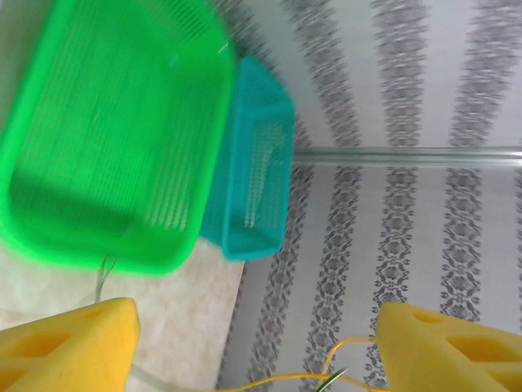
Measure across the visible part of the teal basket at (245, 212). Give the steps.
True span ≈ 35.9 cm
Edge pixels: (237, 259), (273, 78)
Apparent span = sqrt((273 - 237)^2 + (259 - 78)^2) = 185 px
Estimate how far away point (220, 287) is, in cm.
71.4
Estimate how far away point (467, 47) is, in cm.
51.0
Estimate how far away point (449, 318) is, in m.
0.08
